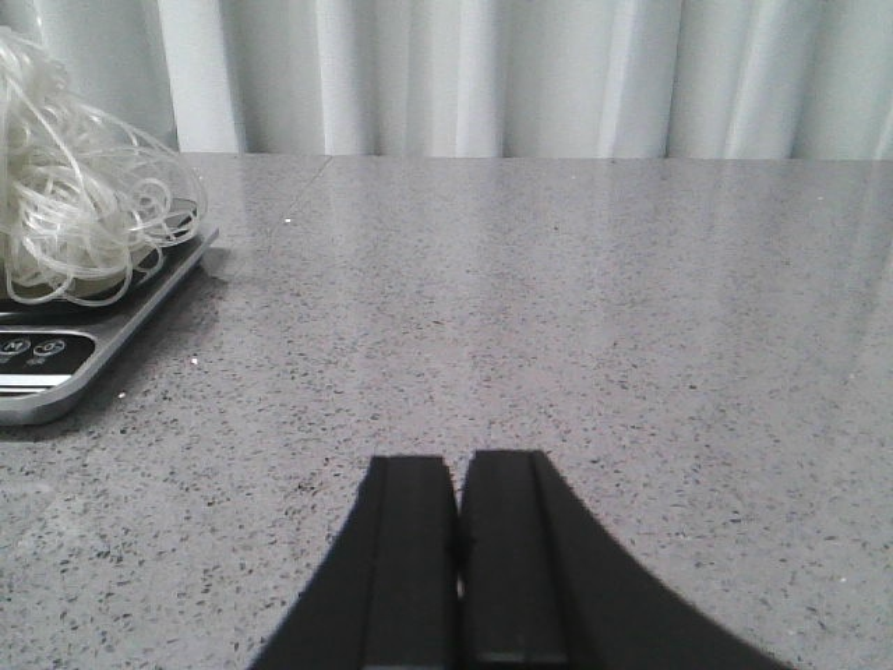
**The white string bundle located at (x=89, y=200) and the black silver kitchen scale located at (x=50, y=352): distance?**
roughly 0.071 metres

